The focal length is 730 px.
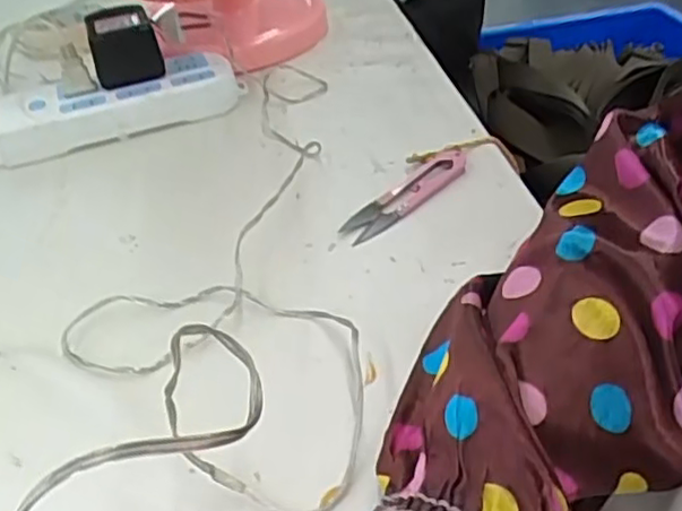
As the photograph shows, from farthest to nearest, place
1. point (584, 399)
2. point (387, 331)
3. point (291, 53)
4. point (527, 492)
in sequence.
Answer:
point (291, 53) > point (387, 331) > point (584, 399) > point (527, 492)

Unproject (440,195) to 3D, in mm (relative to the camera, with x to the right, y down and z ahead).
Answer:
(62, -37, 449)

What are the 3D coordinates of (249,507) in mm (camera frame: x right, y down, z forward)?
(-36, 100, 292)

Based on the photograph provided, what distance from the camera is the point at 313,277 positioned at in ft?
1.335

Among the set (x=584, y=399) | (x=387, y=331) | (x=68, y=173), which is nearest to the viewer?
(x=584, y=399)

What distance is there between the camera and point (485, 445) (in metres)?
0.227

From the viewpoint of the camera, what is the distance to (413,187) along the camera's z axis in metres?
0.456

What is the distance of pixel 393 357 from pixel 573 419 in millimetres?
117

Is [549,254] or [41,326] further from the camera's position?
[41,326]

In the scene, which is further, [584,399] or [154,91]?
[154,91]

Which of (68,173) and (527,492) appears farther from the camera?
(68,173)

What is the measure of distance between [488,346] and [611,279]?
5.4cm

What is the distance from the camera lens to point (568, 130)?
835mm

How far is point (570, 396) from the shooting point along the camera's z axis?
0.251 m

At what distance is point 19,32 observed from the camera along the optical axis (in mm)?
772

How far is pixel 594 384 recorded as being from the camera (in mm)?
255

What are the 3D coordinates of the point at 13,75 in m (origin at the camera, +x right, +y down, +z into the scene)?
(-0.303, -0.167, 0.685)

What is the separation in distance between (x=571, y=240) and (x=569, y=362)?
0.049 meters

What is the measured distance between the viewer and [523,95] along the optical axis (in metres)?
0.895

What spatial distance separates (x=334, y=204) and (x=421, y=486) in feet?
0.842

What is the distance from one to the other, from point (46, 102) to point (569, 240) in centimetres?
44.4

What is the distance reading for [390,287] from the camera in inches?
15.54

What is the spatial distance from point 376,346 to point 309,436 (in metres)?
0.061
